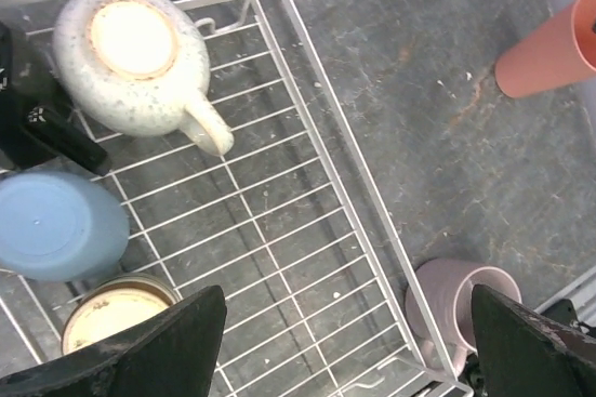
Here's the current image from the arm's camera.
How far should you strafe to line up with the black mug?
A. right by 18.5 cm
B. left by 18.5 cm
B
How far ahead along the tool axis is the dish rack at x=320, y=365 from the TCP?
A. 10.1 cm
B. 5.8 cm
A
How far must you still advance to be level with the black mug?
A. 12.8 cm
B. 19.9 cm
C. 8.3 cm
A
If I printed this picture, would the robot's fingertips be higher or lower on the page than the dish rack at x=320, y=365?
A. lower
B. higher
B
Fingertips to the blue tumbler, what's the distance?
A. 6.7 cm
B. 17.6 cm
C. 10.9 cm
B
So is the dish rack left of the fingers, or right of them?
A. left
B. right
A
